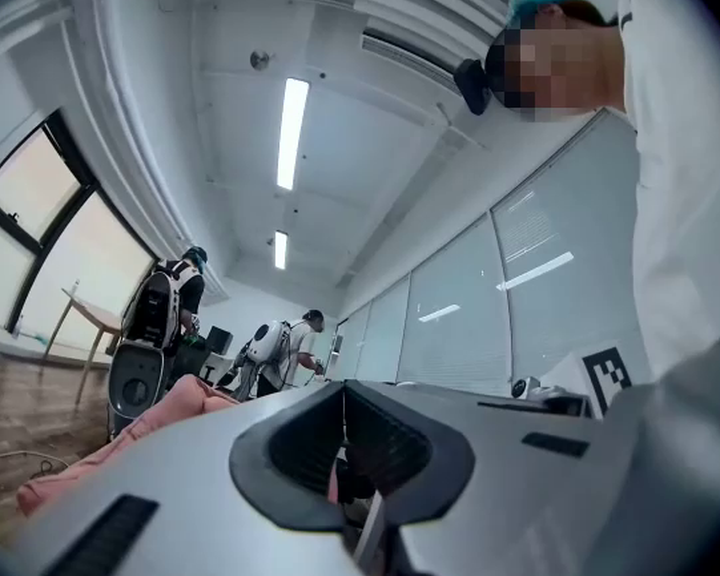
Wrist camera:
Which is the more distant of the spot at pixel [421, 313] and the spot at pixel [333, 264]? spot at pixel [333, 264]
the spot at pixel [502, 202] vs the spot at pixel [383, 265], which is further away spot at pixel [383, 265]
From this vantage point, how far off is the spot at pixel [273, 310]? (Unit: meters) Digits only. 4.34
If I'm looking through this camera, how far away is the spot at pixel [212, 160]? (Unit: meters) Digits only. 2.12
Distance of the spot at pixel [273, 310] relative to the spot at pixel [426, 299]? (Unit: meters) Digits only. 3.65
Has the spot at pixel [426, 299] got more than 1 meter of space between it and the camera? Yes or no? Yes.
How far is the spot at pixel [421, 313] away from the spot at pixel [383, 265]? (Unit: meters) Digits only. 1.43
